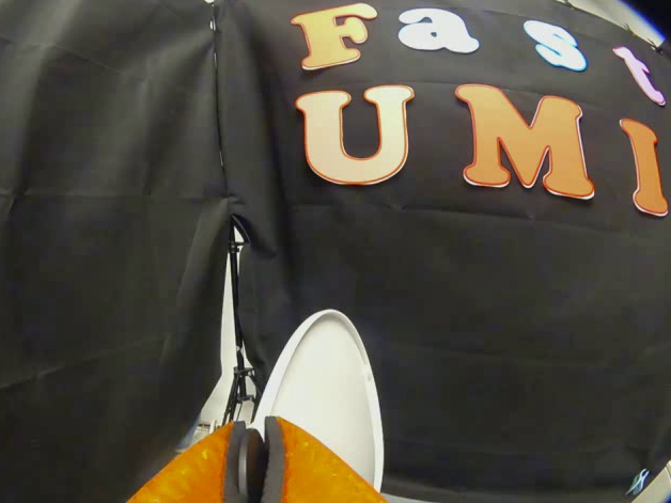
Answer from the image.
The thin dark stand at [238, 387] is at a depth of 1.23 m.
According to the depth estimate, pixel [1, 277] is 0.40 m from the camera.
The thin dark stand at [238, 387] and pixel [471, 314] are 0.91 m apart.
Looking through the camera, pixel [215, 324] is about 1.08 m away.
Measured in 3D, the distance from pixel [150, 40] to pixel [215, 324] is 1.10 m.
